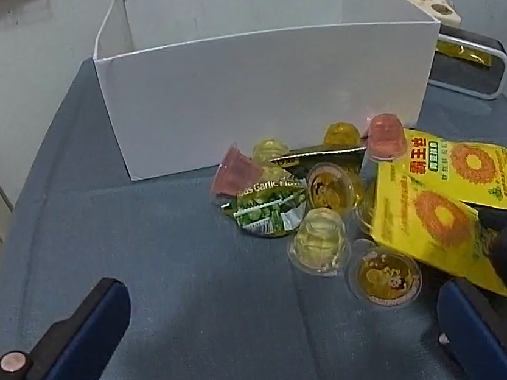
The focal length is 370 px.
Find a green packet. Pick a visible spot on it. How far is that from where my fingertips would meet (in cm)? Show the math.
Where the fingertips would meet: at (285, 270), depth: about 13.1 cm
Green packet: at (271, 208), depth: about 26.1 cm
Ahead = object depth - fingertip depth = 26.1 - 13.1 = 13.0 cm
Right of the fingertips: about -1.0 cm
Down from the fingertips: about -1.0 cm
Straight-line distance = sqrt(ahead^2 + right^2 + down^2) = sqrt(13.0^2 + (-1.0)^2 + (-1.0)^2) = 13.1 cm
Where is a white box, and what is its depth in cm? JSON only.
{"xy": [207, 63], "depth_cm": 25.8}
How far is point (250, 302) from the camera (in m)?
0.24
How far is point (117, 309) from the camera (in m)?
0.10
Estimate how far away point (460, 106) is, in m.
0.41
